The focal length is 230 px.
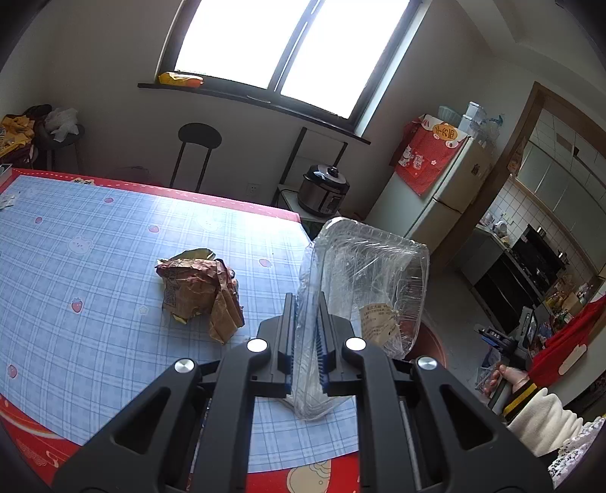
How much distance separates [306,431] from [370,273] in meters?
0.28

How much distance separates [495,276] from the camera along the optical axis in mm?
2300

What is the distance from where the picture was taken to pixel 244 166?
1411mm

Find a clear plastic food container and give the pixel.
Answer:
[363, 280]

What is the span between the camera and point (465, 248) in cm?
240.8

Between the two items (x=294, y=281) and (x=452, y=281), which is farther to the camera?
(x=452, y=281)

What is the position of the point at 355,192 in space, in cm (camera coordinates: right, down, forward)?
(43.4, -41.6, 187.0)

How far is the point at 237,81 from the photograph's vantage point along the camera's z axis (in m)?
1.11

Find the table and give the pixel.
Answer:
(94, 242)

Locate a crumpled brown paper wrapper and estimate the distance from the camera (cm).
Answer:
(200, 290), 32.8 cm

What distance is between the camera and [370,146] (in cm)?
161.4

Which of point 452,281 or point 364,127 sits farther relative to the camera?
point 452,281

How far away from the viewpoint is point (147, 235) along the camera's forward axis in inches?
16.79

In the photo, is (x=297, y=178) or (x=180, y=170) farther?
(x=297, y=178)

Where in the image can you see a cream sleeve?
[537, 413]

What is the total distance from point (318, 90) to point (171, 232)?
140.3 centimetres

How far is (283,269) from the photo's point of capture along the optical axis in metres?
0.52

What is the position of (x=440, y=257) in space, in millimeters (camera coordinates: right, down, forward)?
(1238, 126, 1847)

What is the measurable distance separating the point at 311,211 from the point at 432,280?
181.8 centimetres

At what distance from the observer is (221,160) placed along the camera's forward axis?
4.348 feet

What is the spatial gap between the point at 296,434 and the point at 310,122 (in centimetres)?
151.2
